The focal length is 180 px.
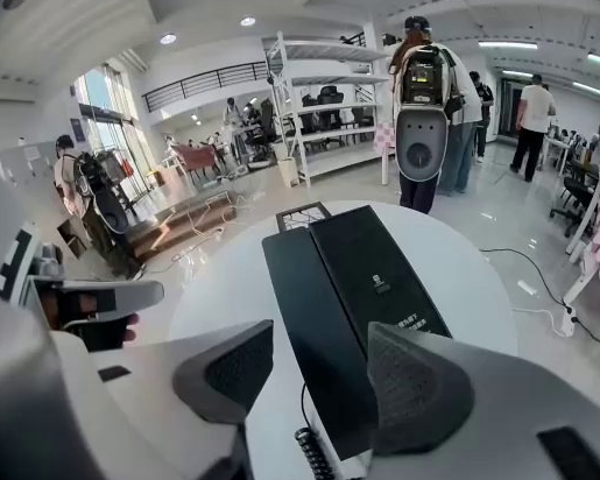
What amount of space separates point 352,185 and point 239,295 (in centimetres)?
222.7

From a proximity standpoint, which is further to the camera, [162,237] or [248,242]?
[162,237]

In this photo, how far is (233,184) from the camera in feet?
8.198

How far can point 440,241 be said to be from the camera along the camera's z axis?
237 mm

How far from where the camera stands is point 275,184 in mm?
2803

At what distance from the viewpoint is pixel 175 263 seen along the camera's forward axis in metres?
1.670

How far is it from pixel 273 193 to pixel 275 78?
5.445 feet

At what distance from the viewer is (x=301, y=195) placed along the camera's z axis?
7.404ft

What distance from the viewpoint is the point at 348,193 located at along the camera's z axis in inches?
79.13

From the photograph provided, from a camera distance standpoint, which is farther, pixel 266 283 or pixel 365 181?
pixel 365 181

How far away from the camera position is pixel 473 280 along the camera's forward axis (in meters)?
0.172

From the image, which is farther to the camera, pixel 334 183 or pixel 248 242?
pixel 334 183

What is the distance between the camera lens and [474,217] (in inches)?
46.84

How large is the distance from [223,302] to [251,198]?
96.34 inches

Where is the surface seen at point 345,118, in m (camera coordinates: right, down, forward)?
(0.948, -2.712, 3.381)

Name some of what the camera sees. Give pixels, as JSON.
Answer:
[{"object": "grey machine", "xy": [420, 139]}, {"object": "coiled cord", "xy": [320, 477]}]

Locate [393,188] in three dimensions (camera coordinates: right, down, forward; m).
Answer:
(1.123, -0.640, 1.923)

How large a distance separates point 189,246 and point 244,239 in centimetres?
187.2
